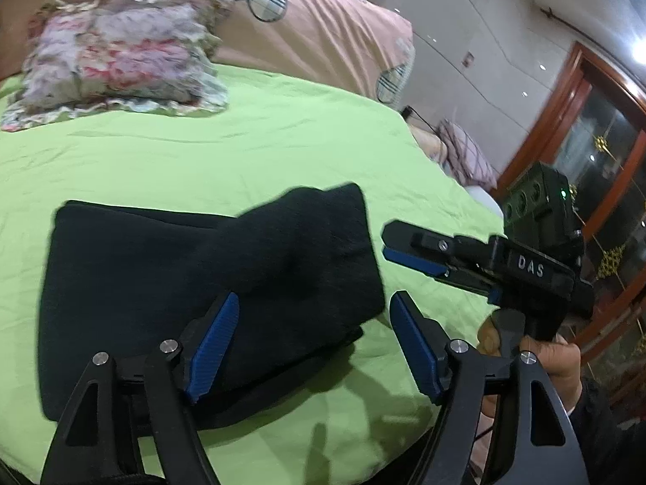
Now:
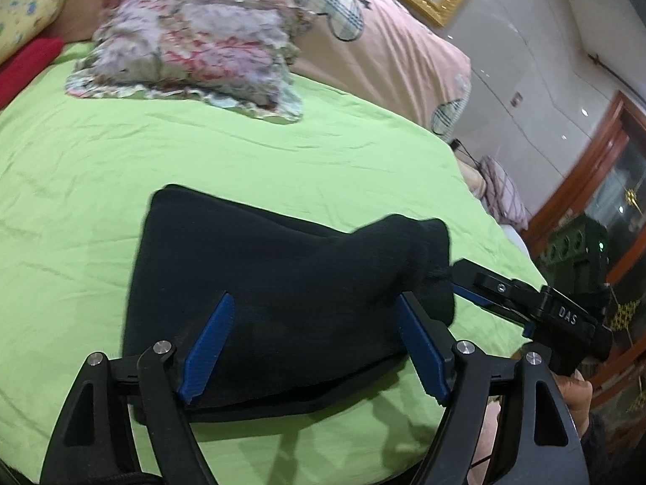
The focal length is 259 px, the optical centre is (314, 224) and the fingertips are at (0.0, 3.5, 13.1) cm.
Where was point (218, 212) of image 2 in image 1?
[107, 220]
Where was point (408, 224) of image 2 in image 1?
[307, 195]
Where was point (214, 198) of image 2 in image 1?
[104, 206]
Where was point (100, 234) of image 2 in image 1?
[29, 262]
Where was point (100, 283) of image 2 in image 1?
[31, 309]
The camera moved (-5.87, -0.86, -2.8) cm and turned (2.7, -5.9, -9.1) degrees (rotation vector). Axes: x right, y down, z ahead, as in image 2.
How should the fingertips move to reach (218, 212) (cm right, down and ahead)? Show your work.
Same point in image 1: (107, 220)
Lens distortion: too large to triangulate
Depth by eye ≈ 17.4 cm
Right of the camera ≈ -6.7 cm
Down from the camera ≈ -0.9 cm
From the fingertips = (right, down, depth) - fingertips = (-6.7, -0.9, 17.4) - (0.0, 3.5, 13.1) = (-6.7, -4.4, 4.3) cm
Between the fingers? no
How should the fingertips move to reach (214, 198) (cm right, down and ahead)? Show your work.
Same point in image 1: (104, 206)
Lens distortion: too large to triangulate
Depth by eye ≈ 18.2 cm
Right of the camera ≈ -7.4 cm
Down from the camera ≈ -2.0 cm
From the fingertips = (right, down, depth) - fingertips = (-7.4, -2.0, 18.2) - (0.0, 3.5, 13.1) = (-7.4, -5.5, 5.1) cm
Between the fingers? no
